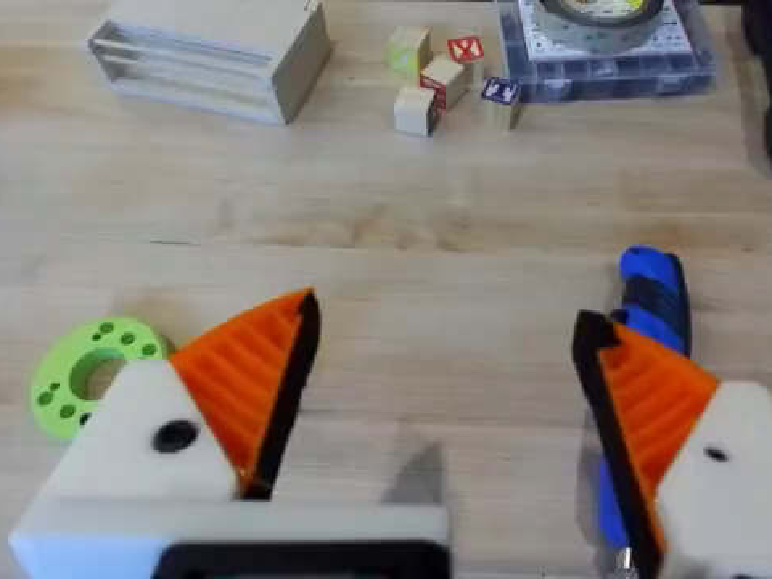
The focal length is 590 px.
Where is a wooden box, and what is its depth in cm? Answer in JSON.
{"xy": [227, 57], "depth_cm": 52.2}
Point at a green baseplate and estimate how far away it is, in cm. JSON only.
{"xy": [105, 340], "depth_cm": 40.5}
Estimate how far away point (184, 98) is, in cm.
54.1
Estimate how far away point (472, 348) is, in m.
0.421
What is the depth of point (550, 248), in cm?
46.2
